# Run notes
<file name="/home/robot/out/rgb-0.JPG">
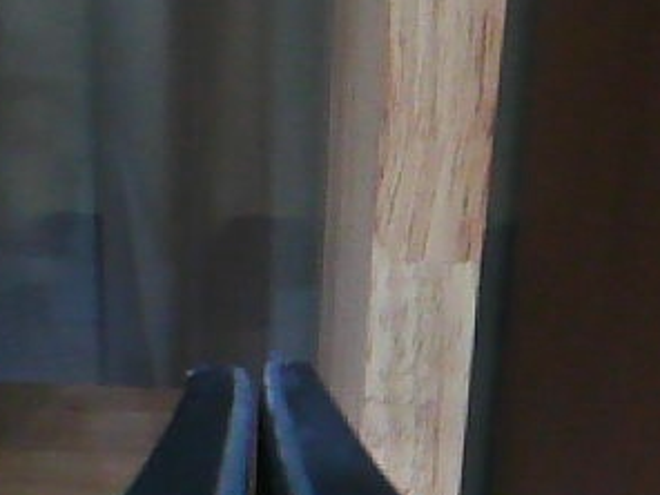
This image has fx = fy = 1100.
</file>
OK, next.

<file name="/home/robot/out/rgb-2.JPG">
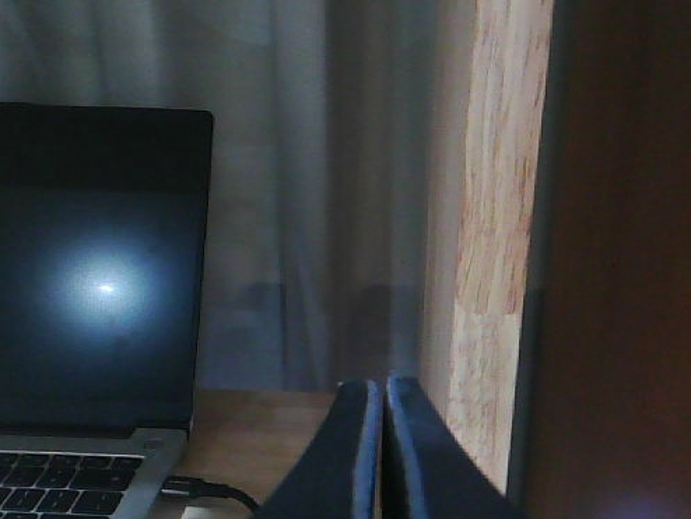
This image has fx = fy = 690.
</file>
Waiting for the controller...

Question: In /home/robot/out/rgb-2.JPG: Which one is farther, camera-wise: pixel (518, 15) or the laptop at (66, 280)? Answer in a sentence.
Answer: The laptop at (66, 280) lies farther out.

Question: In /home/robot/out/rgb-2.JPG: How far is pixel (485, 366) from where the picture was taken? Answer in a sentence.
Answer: I'd say 24.7 centimeters.

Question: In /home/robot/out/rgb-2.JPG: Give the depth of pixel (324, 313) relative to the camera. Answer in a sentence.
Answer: That's 64.8 centimeters.

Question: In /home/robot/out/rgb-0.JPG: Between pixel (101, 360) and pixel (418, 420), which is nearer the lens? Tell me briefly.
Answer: Should be pixel (418, 420).

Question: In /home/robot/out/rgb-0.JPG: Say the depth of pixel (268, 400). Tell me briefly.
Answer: Close to 10.8 centimeters.

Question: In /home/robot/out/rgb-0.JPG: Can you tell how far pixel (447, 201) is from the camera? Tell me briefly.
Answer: 24.5 centimeters, roughly.

